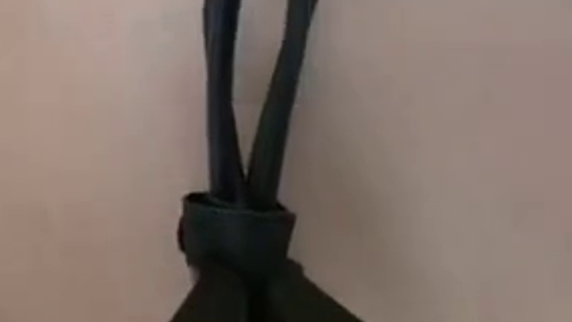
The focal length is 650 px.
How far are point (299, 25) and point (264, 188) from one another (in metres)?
0.03

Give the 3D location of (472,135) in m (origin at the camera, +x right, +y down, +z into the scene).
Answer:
(0.031, -0.004, 0.117)

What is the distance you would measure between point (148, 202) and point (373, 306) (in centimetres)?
4.4

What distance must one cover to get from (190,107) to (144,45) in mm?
14

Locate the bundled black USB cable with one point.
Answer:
(248, 77)

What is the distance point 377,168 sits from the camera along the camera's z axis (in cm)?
11.7

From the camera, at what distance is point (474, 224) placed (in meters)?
0.12

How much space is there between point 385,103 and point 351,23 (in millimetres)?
15

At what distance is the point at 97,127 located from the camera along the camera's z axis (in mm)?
115

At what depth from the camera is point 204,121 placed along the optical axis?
115mm

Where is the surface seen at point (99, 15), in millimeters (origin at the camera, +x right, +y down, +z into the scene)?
(-33, -26, 114)

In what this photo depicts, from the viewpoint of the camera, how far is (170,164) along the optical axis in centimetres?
11.6

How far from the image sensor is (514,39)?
0.382ft

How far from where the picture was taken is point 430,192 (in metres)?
0.12

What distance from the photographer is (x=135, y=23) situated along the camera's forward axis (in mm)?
114
